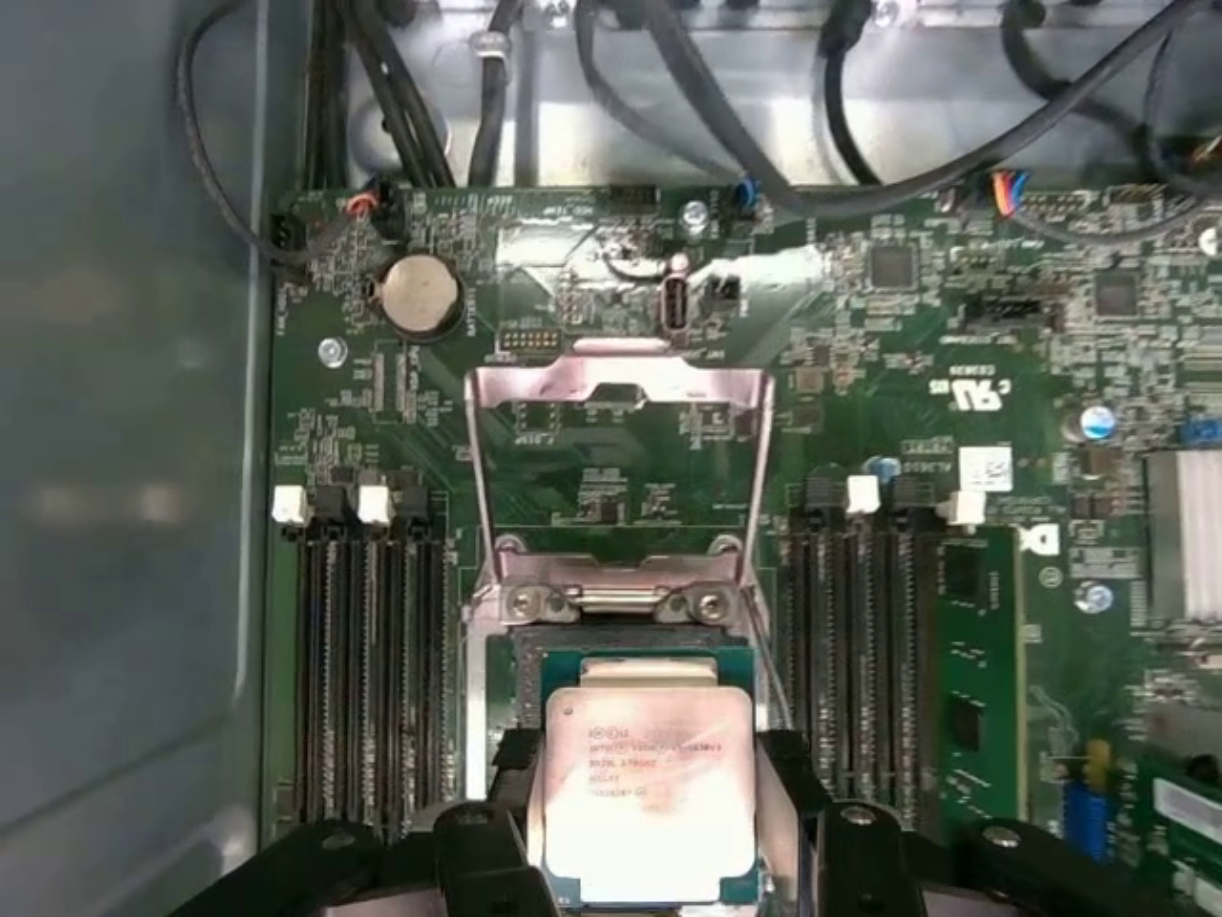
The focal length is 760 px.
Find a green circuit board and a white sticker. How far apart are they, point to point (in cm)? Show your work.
Green circuit board: pixel (940, 342), depth ≈ 19.5 cm
White sticker: pixel (986, 467), depth ≈ 19.3 cm
Offset across the image ≈ 3.4 cm
Depth offset = 19.5 - 19.3 = 0.2 cm
Distance = sqrt(offset across the image^2 + depth offset^2) = sqrt(3.4^2 + 0.2^2) = 3.4 cm
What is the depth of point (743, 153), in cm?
16.5
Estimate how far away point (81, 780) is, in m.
0.131
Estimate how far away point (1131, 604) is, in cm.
19.0
